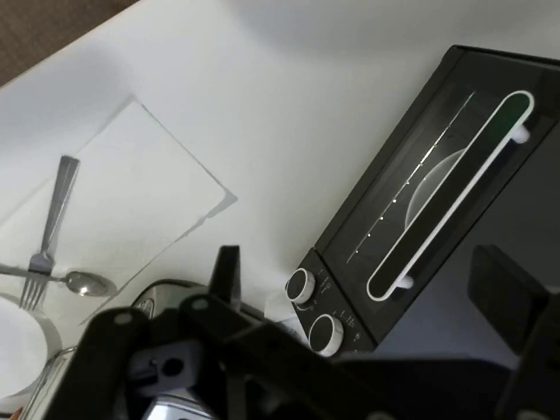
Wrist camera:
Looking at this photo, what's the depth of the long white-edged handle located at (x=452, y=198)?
35.5 centimetres
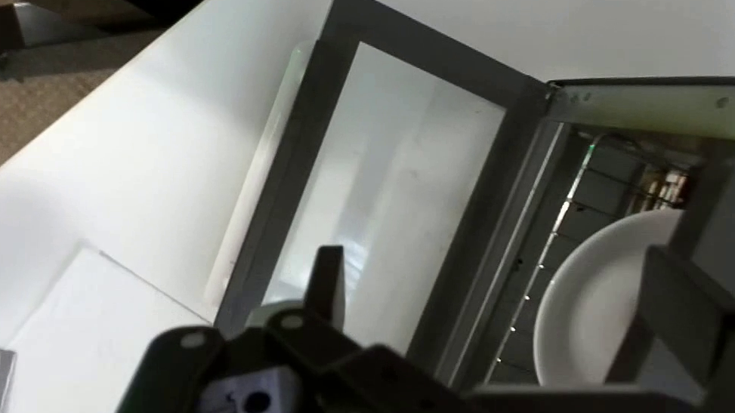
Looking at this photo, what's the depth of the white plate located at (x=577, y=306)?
37.2 centimetres
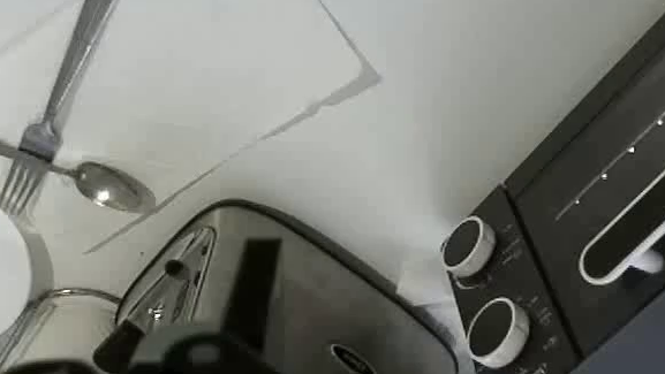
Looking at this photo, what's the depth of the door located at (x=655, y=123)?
53.1 centimetres
